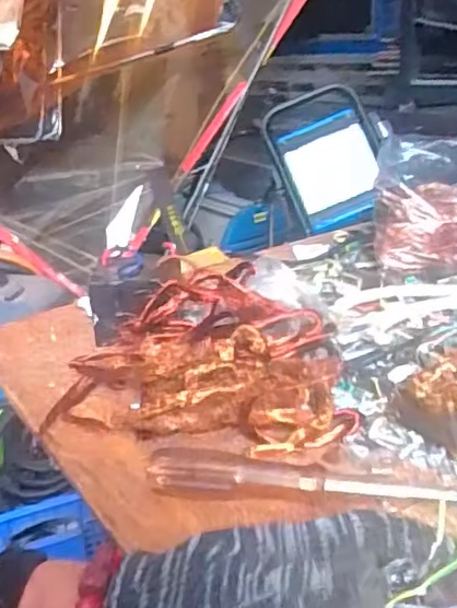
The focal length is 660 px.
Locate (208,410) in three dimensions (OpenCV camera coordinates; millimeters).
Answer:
(-15, 76, 481)

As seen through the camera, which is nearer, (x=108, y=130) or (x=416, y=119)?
(x=416, y=119)

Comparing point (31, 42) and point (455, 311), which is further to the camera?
point (31, 42)

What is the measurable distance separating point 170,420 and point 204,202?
5.594 ft

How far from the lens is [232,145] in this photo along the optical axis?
241.4 centimetres

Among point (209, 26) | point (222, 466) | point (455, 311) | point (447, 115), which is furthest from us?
point (209, 26)

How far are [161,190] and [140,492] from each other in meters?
1.375

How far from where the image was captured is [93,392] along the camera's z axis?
1.838ft

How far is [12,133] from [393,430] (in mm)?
1347

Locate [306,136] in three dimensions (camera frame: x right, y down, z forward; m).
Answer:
(0.163, -0.351, 1.350)

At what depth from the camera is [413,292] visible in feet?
2.215

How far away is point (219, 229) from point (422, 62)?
40.60 inches

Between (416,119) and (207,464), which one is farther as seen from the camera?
(416,119)

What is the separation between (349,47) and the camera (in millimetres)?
2430

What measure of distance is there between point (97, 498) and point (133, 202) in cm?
136.6

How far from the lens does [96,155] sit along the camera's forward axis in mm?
1740

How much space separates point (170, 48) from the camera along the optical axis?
150.3 centimetres

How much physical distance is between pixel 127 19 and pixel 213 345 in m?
1.333

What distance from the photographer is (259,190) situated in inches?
85.32

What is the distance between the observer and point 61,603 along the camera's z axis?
0.945 ft

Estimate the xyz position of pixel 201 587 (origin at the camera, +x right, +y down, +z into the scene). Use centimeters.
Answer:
(-1.1, 11.1, 26.8)

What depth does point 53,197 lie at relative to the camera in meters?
1.705

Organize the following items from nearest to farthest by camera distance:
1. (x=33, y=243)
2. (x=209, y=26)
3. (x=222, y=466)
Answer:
1. (x=222, y=466)
2. (x=209, y=26)
3. (x=33, y=243)
